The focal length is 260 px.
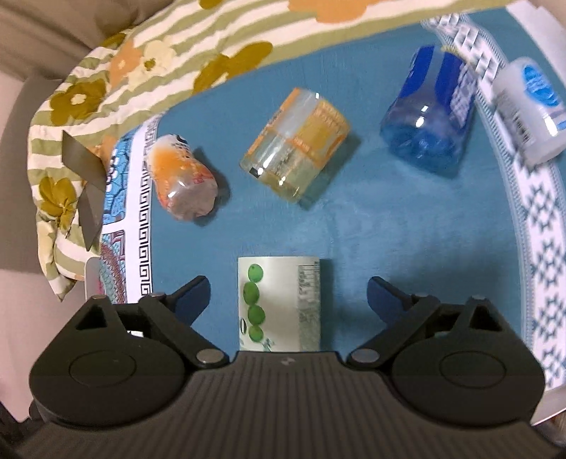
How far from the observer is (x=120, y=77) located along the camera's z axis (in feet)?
2.75

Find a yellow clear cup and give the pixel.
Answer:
(297, 144)

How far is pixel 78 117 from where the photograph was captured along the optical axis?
32.01 inches

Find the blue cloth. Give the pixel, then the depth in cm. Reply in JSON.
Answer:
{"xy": [389, 230], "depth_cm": 20.5}

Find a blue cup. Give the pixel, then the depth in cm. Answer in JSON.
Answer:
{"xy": [431, 113], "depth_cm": 14.6}

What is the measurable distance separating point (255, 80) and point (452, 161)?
0.24 meters

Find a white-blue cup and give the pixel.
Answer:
[531,109]

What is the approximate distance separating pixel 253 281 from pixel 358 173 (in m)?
0.13

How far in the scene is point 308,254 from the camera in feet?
0.75

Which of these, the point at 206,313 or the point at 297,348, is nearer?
the point at 297,348

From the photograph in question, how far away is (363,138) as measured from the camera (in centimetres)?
22.5

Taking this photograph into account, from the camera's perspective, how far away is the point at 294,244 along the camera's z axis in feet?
0.77

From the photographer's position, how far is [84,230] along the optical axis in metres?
0.71

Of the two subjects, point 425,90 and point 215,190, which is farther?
point 215,190

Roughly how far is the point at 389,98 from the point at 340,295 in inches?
7.36

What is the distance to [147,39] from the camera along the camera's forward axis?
0.79m

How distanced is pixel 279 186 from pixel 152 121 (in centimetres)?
29.1

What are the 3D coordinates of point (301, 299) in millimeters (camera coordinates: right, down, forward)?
(10, 56, 172)

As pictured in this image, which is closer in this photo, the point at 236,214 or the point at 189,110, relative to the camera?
the point at 236,214

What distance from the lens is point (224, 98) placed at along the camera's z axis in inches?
11.85

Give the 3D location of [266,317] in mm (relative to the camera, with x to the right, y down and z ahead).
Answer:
(-13, 67, 166)

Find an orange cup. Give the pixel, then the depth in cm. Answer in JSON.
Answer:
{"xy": [184, 180], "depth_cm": 22.7}
